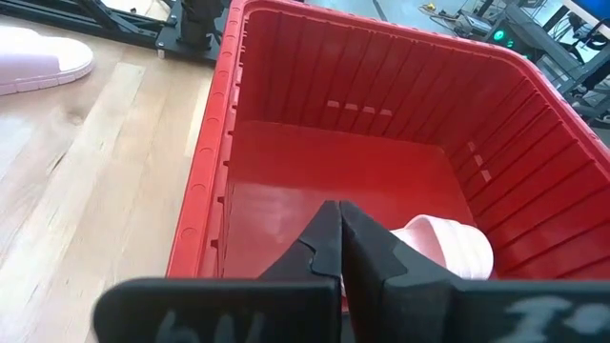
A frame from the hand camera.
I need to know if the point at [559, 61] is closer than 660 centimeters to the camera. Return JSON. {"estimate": true}
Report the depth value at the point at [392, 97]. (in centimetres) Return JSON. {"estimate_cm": 52.9}
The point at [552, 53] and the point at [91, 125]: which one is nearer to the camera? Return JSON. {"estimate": "point at [91, 125]"}
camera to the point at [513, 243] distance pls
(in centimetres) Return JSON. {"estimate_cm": 44.4}
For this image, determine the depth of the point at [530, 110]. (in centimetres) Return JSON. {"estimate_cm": 44.7}
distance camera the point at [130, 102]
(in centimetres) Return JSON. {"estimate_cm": 49.8}
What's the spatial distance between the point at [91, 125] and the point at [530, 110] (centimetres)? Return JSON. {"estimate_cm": 63.8}
